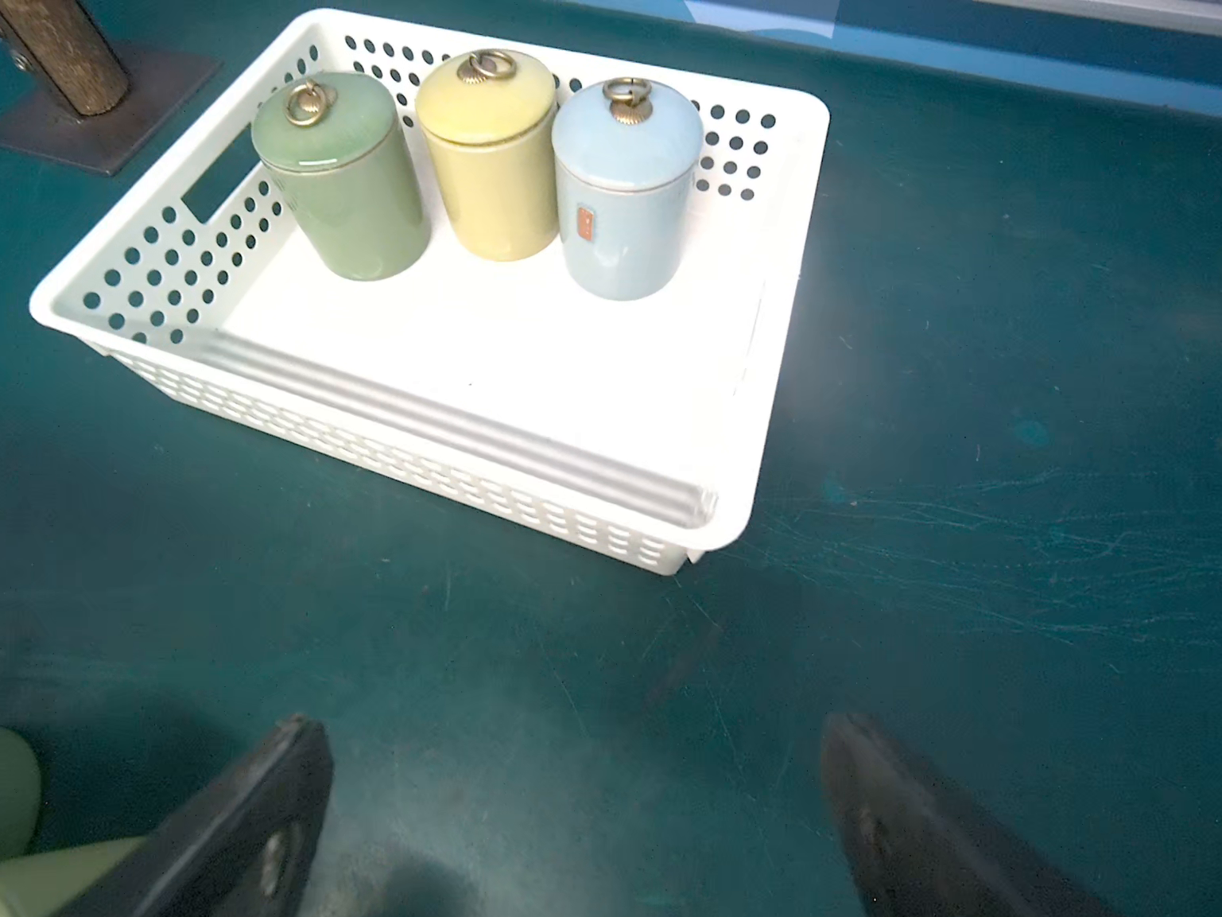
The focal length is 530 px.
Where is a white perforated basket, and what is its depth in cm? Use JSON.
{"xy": [578, 412], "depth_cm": 31.6}
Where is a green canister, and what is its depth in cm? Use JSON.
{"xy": [329, 141], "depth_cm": 28.5}
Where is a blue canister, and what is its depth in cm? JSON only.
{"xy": [626, 127], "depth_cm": 27.4}
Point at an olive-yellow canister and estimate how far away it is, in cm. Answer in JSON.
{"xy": [488, 94], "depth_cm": 29.1}
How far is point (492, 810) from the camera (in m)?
0.232
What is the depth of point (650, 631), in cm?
26.2
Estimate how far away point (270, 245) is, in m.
0.365
